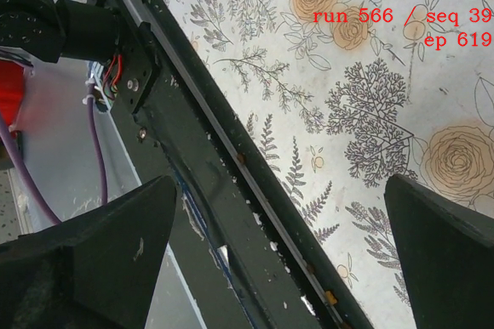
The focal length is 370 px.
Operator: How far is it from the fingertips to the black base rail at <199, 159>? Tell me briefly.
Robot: My estimate: 20.4 cm.
